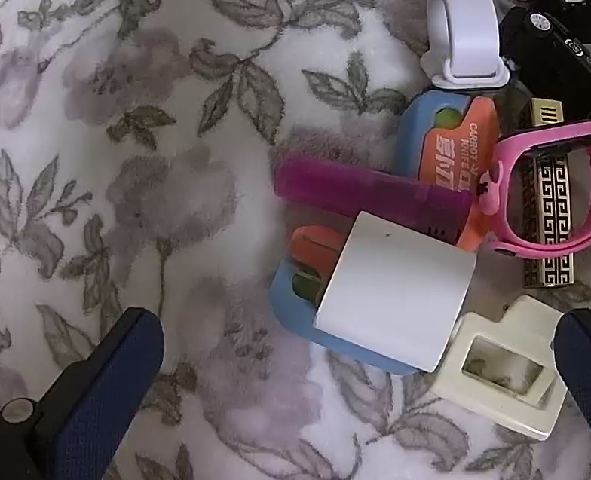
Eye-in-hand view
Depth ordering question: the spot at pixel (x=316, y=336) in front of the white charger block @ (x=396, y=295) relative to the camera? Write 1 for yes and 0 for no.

0

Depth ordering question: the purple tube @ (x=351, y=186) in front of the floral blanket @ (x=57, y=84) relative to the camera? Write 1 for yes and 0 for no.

1

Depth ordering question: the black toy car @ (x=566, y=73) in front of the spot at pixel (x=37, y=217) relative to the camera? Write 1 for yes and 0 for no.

1

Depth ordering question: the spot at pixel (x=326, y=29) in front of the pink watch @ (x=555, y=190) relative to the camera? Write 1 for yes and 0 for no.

0

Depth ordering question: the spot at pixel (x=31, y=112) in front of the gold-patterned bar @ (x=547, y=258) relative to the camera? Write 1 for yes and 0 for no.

0

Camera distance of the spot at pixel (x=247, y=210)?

About 20.1 centimeters.

